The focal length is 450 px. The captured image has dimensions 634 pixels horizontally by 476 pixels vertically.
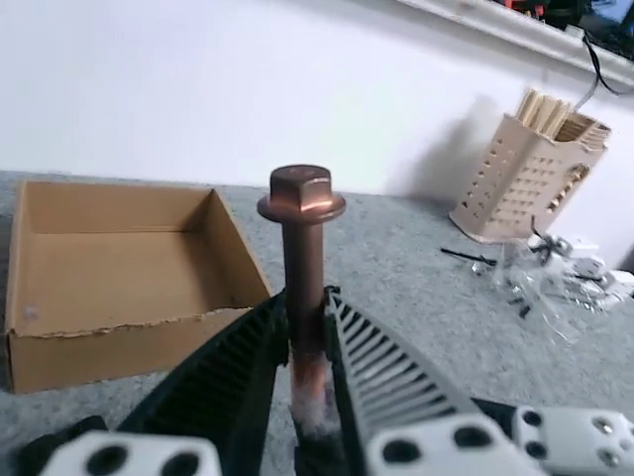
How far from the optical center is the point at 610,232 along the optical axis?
874mm

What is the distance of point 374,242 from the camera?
514 millimetres

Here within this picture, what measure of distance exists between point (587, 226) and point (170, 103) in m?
0.759

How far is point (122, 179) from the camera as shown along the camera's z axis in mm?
457

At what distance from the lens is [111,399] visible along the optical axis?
25.8 cm

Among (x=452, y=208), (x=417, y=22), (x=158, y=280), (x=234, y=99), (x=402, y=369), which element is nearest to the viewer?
(x=402, y=369)

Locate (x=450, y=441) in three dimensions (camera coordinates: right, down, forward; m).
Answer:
(0.021, 0.032, 0.071)

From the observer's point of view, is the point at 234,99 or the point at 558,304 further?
the point at 558,304

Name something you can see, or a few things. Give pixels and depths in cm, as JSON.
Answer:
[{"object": "copper bolt", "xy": [302, 249], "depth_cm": 11.2}]

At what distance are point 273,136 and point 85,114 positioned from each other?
19.3 cm

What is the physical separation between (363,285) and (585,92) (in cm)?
53.1

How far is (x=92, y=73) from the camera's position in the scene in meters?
0.397

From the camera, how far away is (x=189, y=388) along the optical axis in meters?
0.090

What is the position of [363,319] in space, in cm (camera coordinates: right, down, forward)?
(1.1, 2.0, 11.1)

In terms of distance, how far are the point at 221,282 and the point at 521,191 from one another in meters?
0.422

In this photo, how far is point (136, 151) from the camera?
455mm

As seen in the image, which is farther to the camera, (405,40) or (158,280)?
(405,40)

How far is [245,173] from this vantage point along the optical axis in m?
0.526
